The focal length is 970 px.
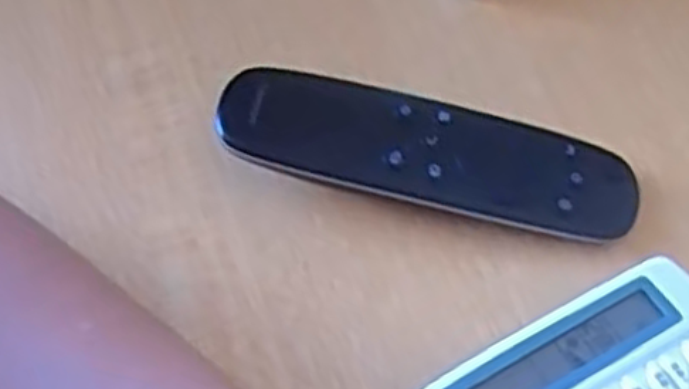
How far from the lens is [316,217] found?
0.321 meters

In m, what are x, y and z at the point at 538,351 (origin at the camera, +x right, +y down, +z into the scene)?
(0.055, 0.044, 0.270)

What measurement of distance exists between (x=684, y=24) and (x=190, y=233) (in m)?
0.206

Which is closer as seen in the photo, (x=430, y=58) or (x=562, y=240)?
(x=562, y=240)

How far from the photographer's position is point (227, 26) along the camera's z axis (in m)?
0.355

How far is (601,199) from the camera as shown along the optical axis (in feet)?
1.028

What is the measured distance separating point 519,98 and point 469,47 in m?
0.032

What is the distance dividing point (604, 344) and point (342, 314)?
8.1cm

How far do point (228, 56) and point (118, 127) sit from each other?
0.156 ft

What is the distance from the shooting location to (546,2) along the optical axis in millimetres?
378

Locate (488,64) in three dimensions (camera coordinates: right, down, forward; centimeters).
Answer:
(5.3, -4.8, 35.8)

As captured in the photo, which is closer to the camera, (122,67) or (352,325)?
(352,325)

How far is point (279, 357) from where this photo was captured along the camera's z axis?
0.292 meters

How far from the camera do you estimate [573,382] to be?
0.262 m

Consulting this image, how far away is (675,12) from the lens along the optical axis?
378 mm

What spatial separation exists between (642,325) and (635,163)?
7.6cm

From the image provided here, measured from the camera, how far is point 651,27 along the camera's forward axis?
37.4 centimetres

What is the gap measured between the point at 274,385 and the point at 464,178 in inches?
3.52

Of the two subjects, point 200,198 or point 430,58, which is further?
point 430,58

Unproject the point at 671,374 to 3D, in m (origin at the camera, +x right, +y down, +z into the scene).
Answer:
(0.090, 0.049, 0.262)

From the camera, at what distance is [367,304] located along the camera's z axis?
303 millimetres
